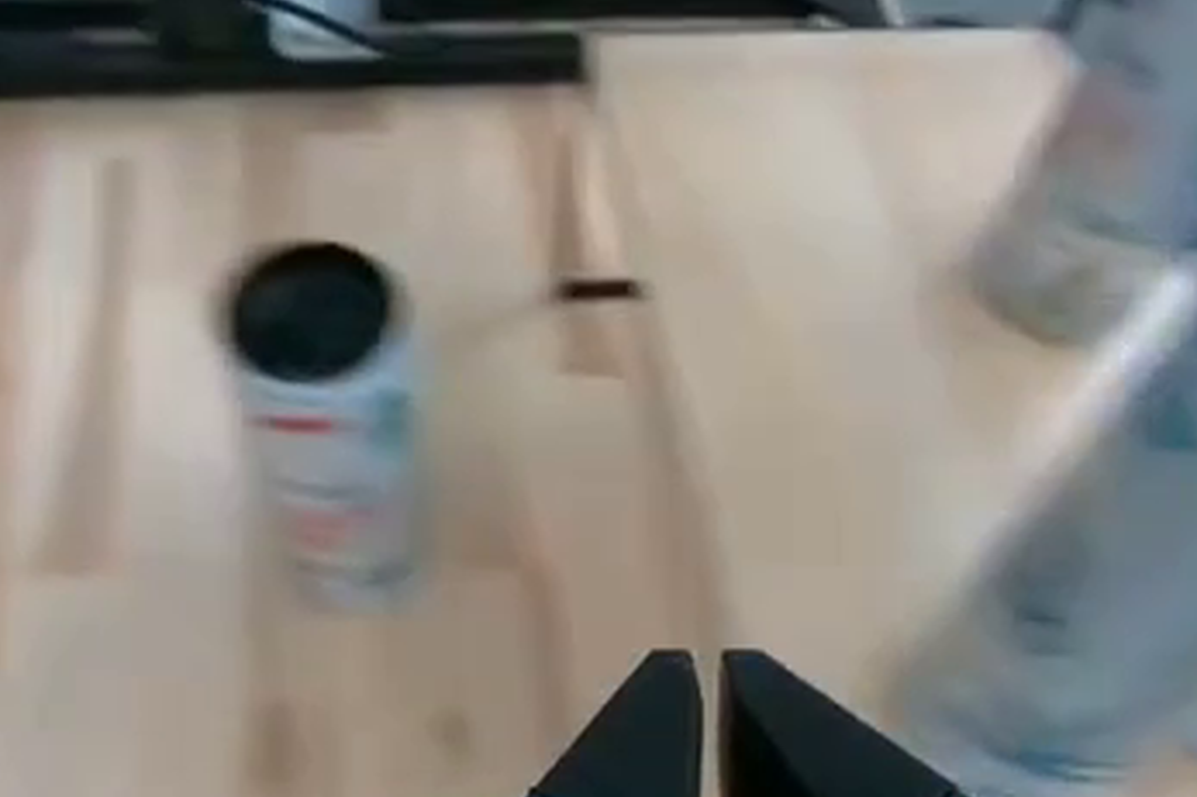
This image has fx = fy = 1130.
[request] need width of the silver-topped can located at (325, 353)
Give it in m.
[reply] 0.050 metres
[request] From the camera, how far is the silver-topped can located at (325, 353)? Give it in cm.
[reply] 32.9 centimetres
